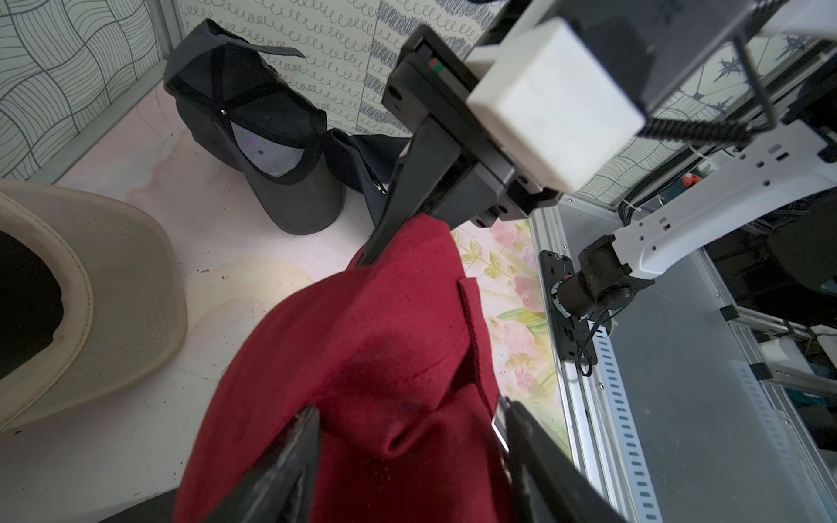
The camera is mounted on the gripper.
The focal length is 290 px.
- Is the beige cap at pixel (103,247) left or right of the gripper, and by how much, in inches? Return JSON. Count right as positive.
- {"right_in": -11.8}
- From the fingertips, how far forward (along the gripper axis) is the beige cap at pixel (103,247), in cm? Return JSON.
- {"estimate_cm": 19.5}
